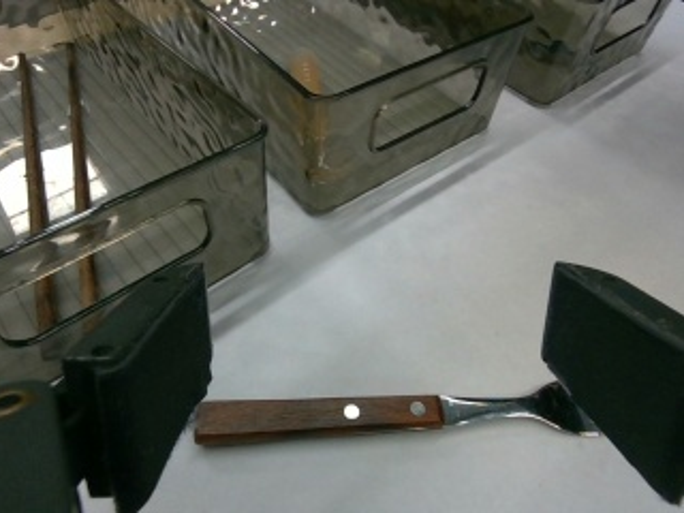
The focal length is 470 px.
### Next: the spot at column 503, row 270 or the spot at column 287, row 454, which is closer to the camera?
spot at column 287, row 454

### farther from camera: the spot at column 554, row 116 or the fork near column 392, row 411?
spot at column 554, row 116

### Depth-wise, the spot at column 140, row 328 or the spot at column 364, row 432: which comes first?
spot at column 140, row 328

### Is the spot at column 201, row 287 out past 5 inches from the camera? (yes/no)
no

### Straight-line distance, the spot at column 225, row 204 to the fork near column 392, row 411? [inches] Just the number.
4.3

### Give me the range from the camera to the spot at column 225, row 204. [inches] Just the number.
7.5

